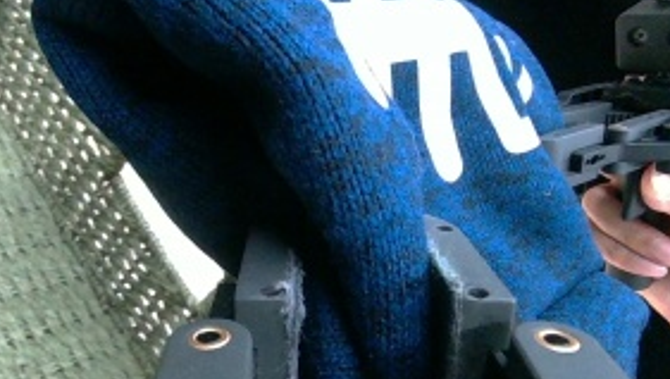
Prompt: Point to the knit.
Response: [361, 177]

